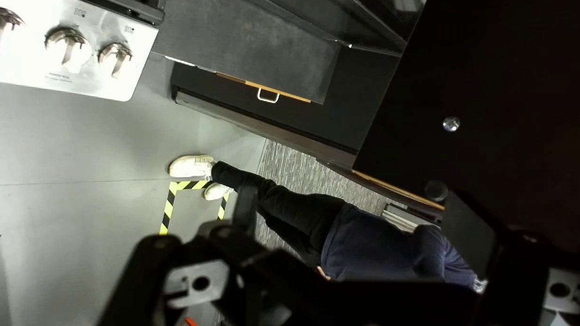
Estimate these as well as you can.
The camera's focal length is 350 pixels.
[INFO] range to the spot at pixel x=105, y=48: 1.7 ft.
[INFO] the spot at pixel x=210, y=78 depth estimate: 5.2 ft.
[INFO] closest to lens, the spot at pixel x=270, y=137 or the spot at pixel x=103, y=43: The spot at pixel x=103, y=43.
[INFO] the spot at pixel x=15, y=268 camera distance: 5.0 ft.
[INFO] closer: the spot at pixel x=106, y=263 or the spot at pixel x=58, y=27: The spot at pixel x=58, y=27.
